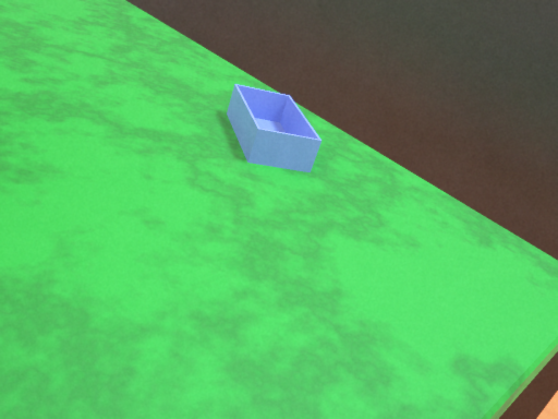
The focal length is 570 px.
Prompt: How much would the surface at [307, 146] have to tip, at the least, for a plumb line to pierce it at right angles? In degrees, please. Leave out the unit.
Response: 90

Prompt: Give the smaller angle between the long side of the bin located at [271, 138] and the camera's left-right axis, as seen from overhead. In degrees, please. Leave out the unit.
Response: 75

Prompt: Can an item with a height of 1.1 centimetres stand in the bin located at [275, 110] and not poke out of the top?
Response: yes

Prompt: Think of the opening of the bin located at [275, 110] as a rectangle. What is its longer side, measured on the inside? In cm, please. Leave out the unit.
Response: 7.0

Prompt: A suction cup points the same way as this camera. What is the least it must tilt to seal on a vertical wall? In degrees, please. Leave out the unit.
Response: 27

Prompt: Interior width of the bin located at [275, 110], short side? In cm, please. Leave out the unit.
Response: 3.8

